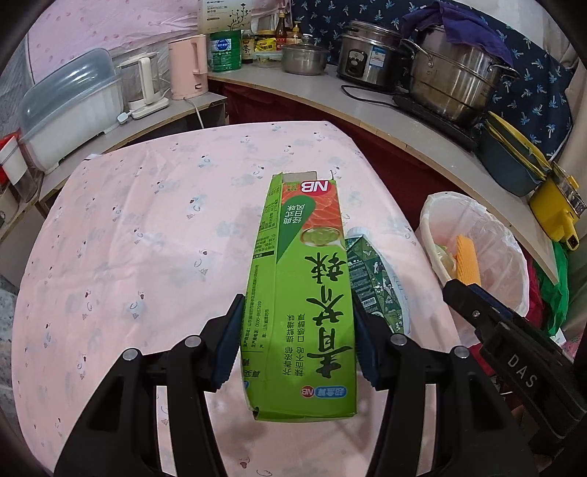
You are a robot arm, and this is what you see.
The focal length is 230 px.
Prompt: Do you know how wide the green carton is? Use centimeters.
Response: 5.3 cm

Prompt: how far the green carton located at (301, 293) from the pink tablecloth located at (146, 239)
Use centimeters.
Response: 23.6 cm

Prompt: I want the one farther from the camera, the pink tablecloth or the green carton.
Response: The pink tablecloth

